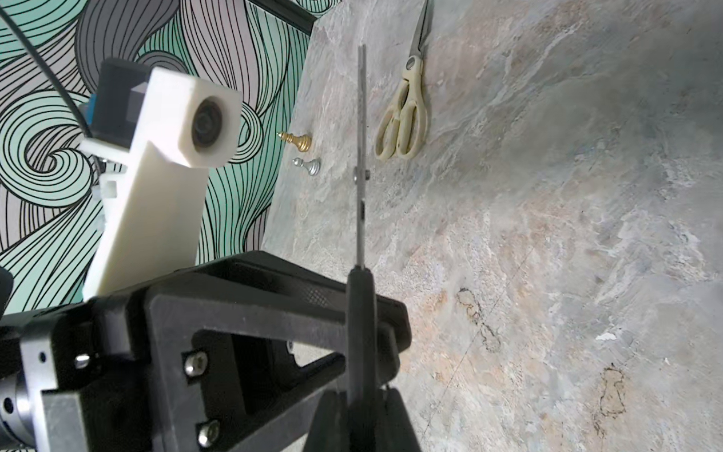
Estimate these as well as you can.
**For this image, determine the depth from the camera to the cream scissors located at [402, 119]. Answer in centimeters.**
about 42.2 cm

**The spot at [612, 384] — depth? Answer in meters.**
about 0.240 m

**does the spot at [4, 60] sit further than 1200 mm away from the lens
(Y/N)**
N

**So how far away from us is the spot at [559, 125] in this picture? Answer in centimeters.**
about 28.8 cm

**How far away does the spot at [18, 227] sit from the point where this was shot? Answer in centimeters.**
about 53.0 cm

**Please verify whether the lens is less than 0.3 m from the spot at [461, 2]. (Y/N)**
N

